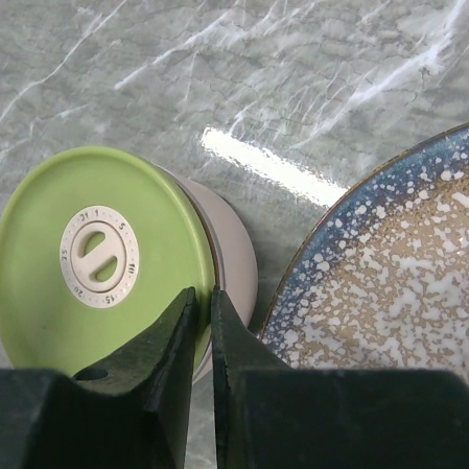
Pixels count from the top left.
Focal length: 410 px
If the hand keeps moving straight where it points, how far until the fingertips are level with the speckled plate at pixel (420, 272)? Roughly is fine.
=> 1 inch
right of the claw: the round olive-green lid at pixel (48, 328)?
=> No
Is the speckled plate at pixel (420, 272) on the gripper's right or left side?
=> Right
